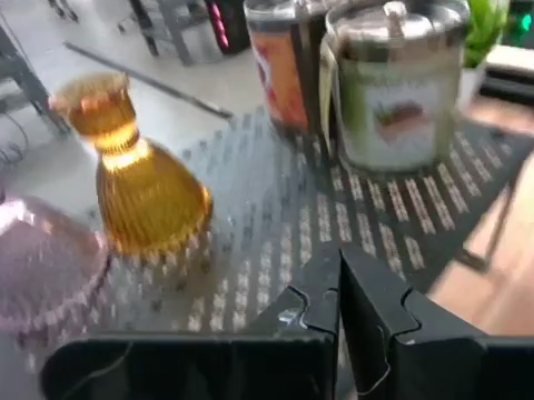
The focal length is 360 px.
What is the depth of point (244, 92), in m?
2.049
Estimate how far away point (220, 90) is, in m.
2.113
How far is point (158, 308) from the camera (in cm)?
20.0
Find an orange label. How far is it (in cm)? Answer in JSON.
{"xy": [274, 51], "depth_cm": 23.3}
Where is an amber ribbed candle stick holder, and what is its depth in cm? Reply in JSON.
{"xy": [152, 198], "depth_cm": 21.5}
